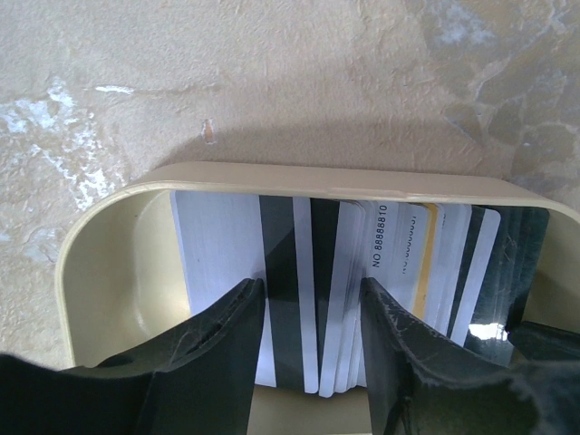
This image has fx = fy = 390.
I'm trying to figure out if the surface at <408, 269> or the surface at <411, 372> is closer to the camera. Which? the surface at <411, 372>
Guess how far the surface at <98, 153> is from the lens. 15.7 cm
Determine whether the surface at <313, 43> is located at a distance greater than 7 cm from the camera. Answer yes or no. yes
Straight-line distance, the surface at <313, 43> to the surface at <53, 408>? 13.7 cm
Quick one: depth of the surface at <53, 408>? 4.1 cm
please estimate depth for the surface at <405, 400> 6.0 cm
Q: distance between the surface at <303, 391> and the surface at <411, 372>? 11.6 cm
Say whether the surface at <303, 391> is located less than 10 cm from the camera that shot this. Answer yes or no. no
